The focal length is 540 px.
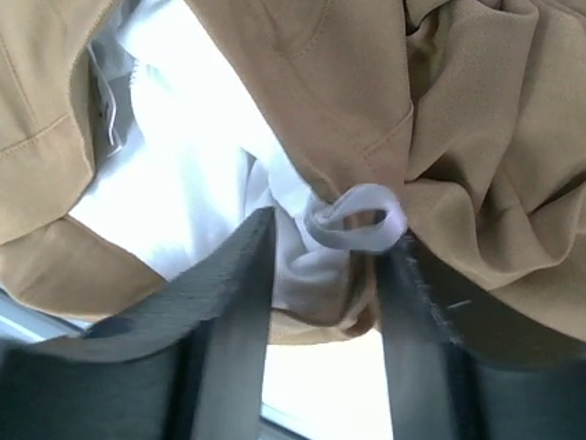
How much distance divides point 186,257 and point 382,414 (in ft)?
0.425

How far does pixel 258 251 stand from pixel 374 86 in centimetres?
8.2

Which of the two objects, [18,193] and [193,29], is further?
[18,193]

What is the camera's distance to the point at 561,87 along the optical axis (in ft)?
0.601

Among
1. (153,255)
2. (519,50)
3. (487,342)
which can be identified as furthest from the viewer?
(153,255)

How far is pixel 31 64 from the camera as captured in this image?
26.9 cm

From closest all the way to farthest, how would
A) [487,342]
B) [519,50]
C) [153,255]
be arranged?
1. [487,342]
2. [519,50]
3. [153,255]

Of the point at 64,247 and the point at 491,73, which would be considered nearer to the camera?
the point at 491,73

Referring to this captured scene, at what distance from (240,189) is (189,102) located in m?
0.040

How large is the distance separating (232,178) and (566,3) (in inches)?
5.66

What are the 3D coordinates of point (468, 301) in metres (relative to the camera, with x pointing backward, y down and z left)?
(-0.087, 0.013, -0.029)

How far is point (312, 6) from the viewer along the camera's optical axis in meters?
0.178

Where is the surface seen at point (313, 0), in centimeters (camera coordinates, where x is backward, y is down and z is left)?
(-17.9, -7.5, -0.7)

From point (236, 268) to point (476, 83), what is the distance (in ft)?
0.375

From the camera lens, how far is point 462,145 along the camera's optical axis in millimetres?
181

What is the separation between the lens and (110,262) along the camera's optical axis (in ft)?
0.852

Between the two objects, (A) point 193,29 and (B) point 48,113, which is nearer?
(A) point 193,29

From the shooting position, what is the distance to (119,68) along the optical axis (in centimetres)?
21.7

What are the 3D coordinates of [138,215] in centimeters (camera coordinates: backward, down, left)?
(-24.7, -0.3, 7.1)

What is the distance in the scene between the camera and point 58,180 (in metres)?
0.270

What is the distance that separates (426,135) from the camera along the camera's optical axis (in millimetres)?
179

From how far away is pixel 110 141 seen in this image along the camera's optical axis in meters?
0.240

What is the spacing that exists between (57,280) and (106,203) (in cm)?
4.8
